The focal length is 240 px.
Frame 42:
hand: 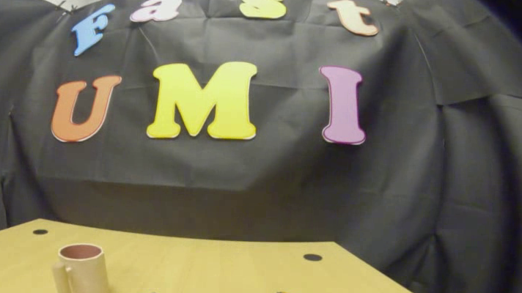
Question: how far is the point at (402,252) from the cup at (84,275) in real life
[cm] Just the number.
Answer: 93.9

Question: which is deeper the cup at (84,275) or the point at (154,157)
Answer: point at (154,157)

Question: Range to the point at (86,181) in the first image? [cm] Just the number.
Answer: 65.2

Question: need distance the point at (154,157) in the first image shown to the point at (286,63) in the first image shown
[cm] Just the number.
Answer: 59.4

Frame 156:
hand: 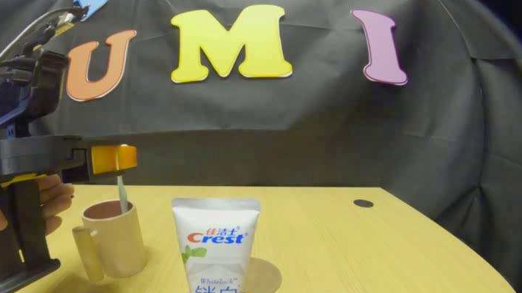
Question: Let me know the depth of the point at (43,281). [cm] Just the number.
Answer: 16.7

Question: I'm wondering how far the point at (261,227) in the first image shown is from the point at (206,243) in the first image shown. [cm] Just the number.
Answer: 18.8

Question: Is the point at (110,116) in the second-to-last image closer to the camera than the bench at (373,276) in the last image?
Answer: No.

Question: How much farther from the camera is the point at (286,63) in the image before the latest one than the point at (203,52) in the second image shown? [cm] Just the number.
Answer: 13.2

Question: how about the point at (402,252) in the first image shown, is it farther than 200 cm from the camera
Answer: No.

